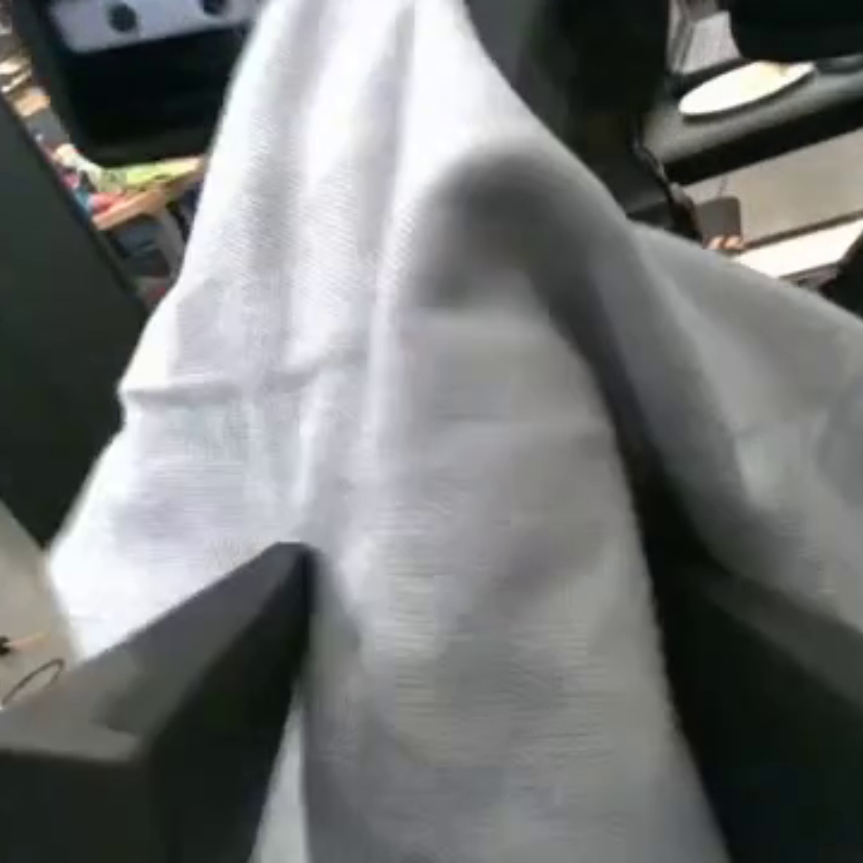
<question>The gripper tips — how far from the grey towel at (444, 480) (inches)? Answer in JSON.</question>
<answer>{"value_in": 1.0}</answer>
